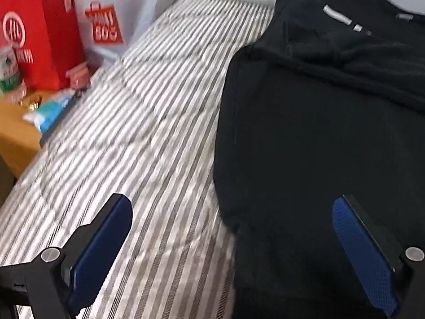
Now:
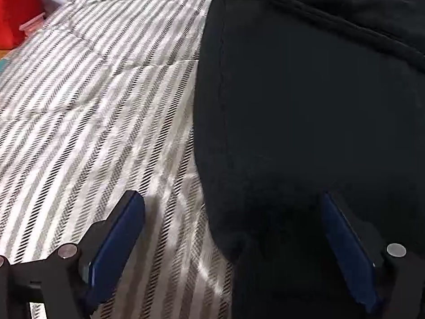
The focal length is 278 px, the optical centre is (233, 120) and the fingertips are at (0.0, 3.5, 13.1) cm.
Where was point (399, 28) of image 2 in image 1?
[385, 72]
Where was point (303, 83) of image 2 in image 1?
[294, 126]
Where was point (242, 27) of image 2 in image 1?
[252, 84]
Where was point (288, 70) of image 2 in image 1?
[283, 116]
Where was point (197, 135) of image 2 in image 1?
[218, 160]
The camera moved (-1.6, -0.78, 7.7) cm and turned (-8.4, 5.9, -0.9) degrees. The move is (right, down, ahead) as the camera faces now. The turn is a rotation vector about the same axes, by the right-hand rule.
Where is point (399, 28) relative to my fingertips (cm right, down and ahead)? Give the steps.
Same point in image 1: (385, 72)
Lens distortion: too large to triangulate
Estimated depth ≈ 24.7 cm
Right of the camera ≈ 17.9 cm
Down from the camera ≈ -9.8 cm
Offset = (right, down, depth) - fingertips = (17.9, -9.8, 24.7) - (0.0, 3.5, 13.1) = (17.9, -13.3, 11.6) cm
Is that point where the fingertips would close? no
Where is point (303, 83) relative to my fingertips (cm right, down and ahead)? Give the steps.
Same point in image 1: (294, 126)
Lens distortion: small
Corrected for the turn = (294, 126) rotated by (8.4, -5.9, 0.9) degrees = (265, 86)
Shift in x = 265 - 303 = -38 px
Pixels from centre = 265 - 233 = 32 px
Depth = (focal length · move right - pixels from centre · move ahead) / shift = (278 · (-1.6) - 32 · 7.7) / (-38) = (-444.8 - 246.4) / (-38) = -691.2 / (-38) = 18.2 cm
Right of the camera = (x - centre x) · depth / focal length = (303 - 233) · 18.2 / 278 = 4.6 cm
Down from the camera = (y - centre y) · depth / focal length = (83 - 120) · 18.2 / 278 = -2.4 cm
Offset = (right, down, depth) - fingertips = (4.6, -2.4, 18.2) - (0.0, 3.5, 13.1) = (4.6, -5.9, 5.1) cm
Is that point where the fingertips would close? no
